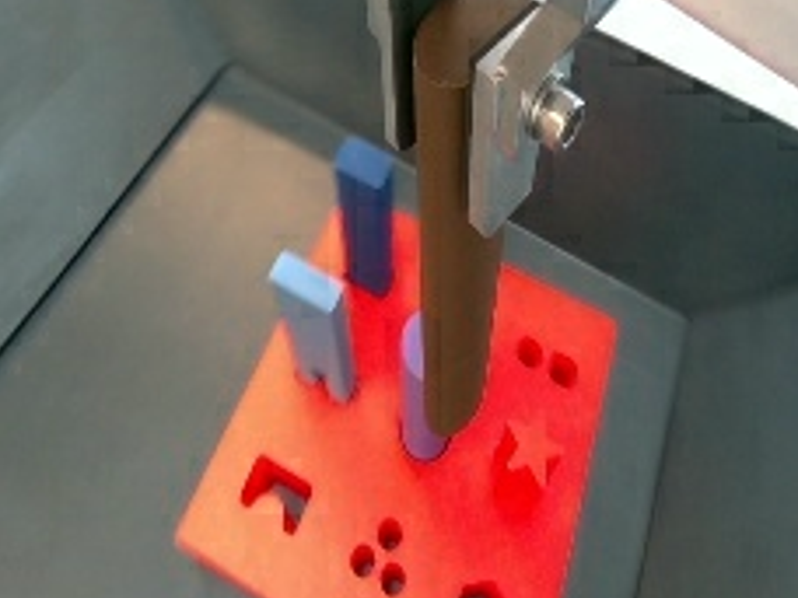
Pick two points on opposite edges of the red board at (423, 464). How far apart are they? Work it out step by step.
Real size: about 22.7 cm
Edge pixels: (253, 380), (573, 539)
Apparent size = sqrt((573 - 253)^2 + (539 - 380)^2) = 357 px
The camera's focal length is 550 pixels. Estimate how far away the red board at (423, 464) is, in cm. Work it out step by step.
Distance from the camera = focal length * real size / apparent size = 550 * 22.7 / 357 = 35.0 cm
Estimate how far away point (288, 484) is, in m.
0.370
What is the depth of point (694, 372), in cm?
44.1
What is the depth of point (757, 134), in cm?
37.9
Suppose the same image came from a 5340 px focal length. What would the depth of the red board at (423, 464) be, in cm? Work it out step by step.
Distance from the camera = focal length * real size / apparent size = 5340 * 22.7 / 357 = 339.5 cm
